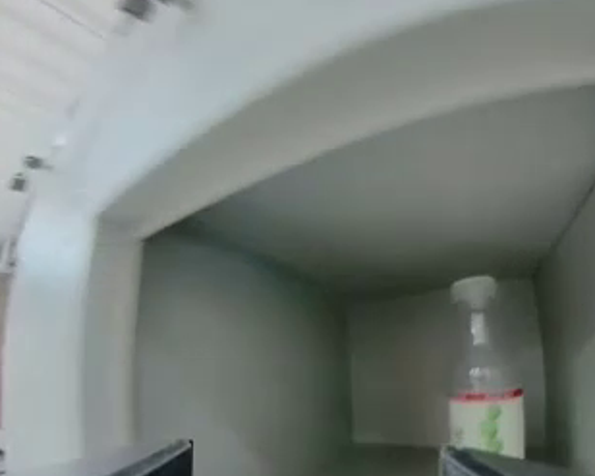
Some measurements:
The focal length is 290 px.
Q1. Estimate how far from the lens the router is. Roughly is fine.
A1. no router in view

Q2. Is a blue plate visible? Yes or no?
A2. no

Q3. At which pixel can you see a bottle, and how far away, in centimeters?
A3. 487,376, 18 cm

Q4. Please tell me whether the spot at 538,283 or the spot at 342,322 is farther from the camera.
A4. the spot at 342,322

